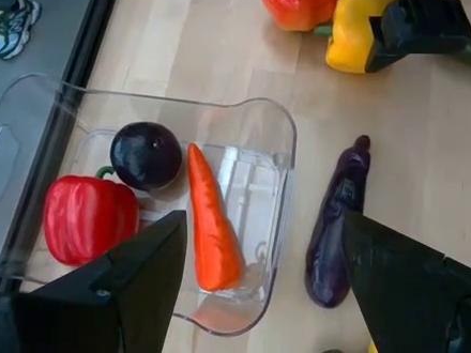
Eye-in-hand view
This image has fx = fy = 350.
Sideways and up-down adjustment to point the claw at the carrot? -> 33 millimetres to the left, then 103 millimetres down
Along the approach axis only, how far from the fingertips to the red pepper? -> Approximately 162 millimetres
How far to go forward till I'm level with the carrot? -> Approximately 179 millimetres
